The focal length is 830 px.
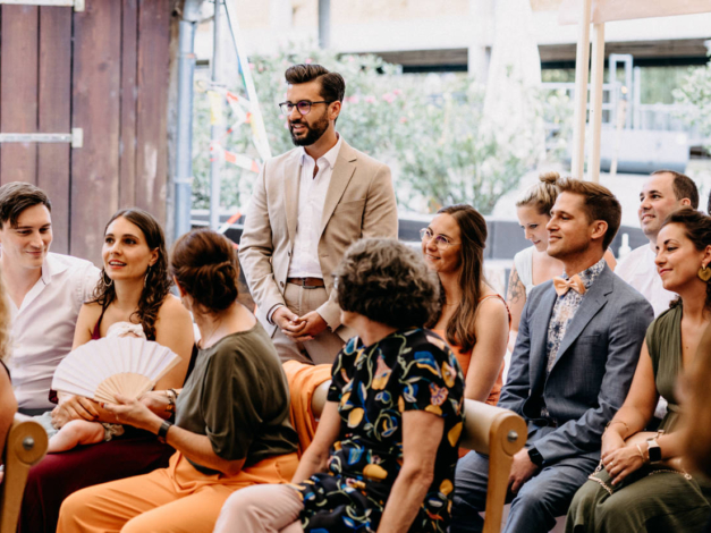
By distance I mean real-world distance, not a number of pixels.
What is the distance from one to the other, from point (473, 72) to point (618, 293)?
35.1ft

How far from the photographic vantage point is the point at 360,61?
10836 mm

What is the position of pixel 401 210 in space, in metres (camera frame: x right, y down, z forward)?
(0.63, -0.77, 11.32)

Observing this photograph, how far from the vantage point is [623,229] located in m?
8.89

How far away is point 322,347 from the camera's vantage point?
3.55 m

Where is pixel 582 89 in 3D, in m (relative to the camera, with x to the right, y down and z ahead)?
(1.16, -0.91, 4.25)

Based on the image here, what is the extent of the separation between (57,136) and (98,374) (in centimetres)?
292

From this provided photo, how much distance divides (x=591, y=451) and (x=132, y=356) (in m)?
1.61

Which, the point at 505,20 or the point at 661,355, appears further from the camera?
the point at 505,20

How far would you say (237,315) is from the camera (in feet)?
8.50

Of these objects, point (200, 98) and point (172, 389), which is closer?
point (172, 389)

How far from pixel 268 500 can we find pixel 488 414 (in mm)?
650

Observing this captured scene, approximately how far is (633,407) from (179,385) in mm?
1607

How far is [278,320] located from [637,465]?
61.1 inches

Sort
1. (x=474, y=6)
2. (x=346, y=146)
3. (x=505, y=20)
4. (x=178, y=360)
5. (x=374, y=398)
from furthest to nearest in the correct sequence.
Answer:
(x=474, y=6), (x=505, y=20), (x=346, y=146), (x=178, y=360), (x=374, y=398)

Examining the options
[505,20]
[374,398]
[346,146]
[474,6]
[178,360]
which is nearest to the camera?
[374,398]

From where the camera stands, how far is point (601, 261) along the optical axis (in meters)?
3.14

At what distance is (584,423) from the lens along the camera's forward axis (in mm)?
2906

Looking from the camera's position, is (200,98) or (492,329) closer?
(492,329)

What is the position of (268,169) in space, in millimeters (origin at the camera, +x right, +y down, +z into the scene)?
(-397, -440, 3771)

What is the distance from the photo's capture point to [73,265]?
3.53m

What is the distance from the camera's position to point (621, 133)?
13258 mm

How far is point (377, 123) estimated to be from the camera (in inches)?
417
